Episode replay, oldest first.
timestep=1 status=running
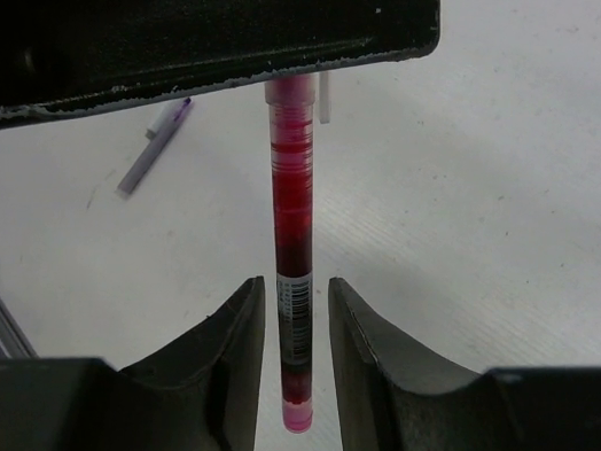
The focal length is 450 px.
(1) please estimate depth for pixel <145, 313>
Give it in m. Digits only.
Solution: 0.346
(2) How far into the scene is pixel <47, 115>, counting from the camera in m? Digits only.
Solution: 0.074
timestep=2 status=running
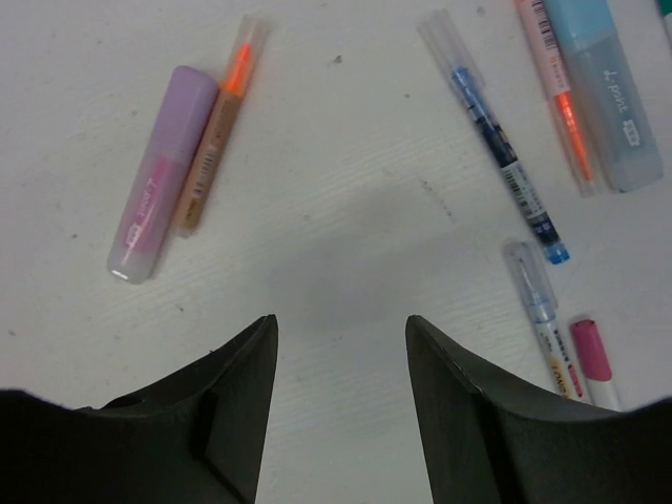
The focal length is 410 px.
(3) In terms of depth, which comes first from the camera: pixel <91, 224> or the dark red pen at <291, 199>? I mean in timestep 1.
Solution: dark red pen at <291, 199>
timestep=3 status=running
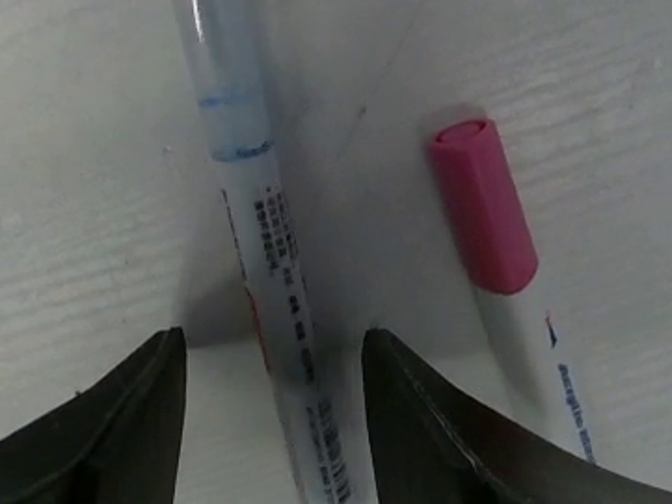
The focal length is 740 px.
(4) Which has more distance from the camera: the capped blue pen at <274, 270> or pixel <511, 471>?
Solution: capped blue pen at <274, 270>
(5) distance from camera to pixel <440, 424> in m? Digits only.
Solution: 0.094
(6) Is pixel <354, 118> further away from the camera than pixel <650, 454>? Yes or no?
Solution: no
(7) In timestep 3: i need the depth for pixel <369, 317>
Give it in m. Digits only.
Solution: 0.151
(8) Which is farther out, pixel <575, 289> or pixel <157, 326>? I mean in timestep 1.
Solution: pixel <157, 326>
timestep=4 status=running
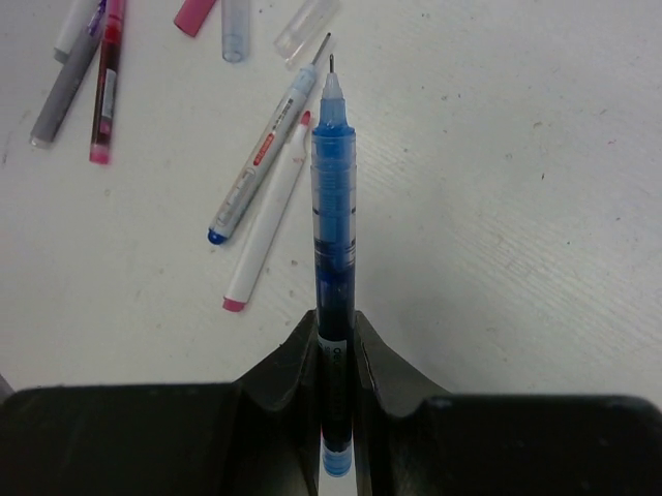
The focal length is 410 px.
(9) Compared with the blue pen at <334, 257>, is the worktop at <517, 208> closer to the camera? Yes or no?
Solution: no
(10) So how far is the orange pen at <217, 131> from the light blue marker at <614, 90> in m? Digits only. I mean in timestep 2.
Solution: 0.198
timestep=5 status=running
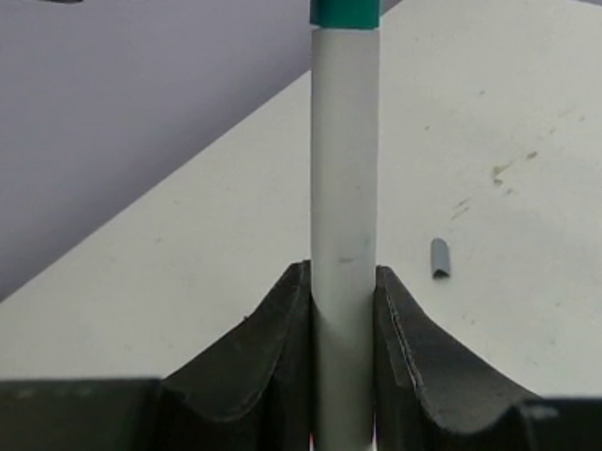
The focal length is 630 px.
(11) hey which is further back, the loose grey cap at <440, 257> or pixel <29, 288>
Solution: pixel <29, 288>
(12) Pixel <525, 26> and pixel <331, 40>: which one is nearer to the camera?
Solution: pixel <331, 40>
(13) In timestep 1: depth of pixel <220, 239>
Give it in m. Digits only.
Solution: 0.346
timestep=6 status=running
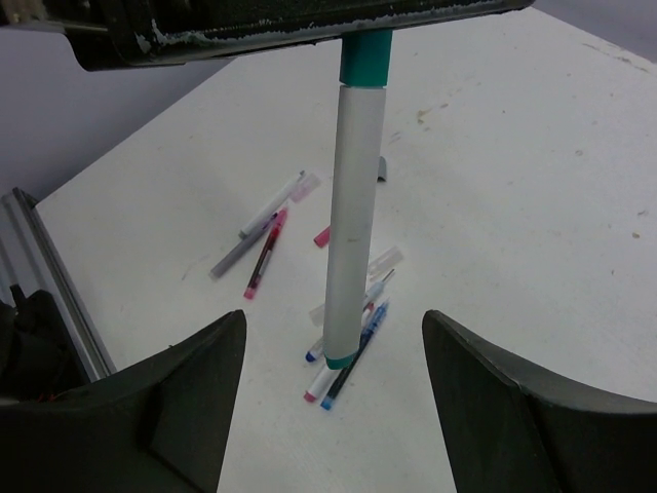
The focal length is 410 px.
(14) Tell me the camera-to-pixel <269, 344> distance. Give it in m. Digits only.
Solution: 0.414
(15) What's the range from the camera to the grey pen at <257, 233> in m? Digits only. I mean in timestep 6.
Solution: 0.464
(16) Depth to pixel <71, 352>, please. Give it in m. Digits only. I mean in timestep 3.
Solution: 0.156
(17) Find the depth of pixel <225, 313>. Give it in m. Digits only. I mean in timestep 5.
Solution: 0.504
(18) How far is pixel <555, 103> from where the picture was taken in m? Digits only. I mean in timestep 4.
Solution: 0.182
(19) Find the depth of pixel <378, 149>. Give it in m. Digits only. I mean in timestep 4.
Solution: 0.204
